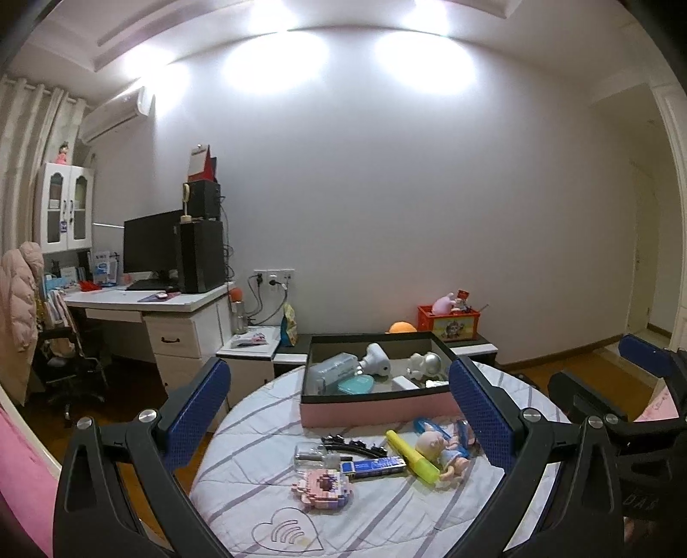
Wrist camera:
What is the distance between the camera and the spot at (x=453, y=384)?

0.10 meters

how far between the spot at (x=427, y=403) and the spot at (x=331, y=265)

1.21 meters

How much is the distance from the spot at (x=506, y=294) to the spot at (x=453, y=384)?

1.81 meters

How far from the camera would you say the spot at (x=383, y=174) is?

1.42 meters

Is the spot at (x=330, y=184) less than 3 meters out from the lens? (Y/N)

Y

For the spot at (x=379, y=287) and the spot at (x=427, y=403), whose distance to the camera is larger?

the spot at (x=379, y=287)

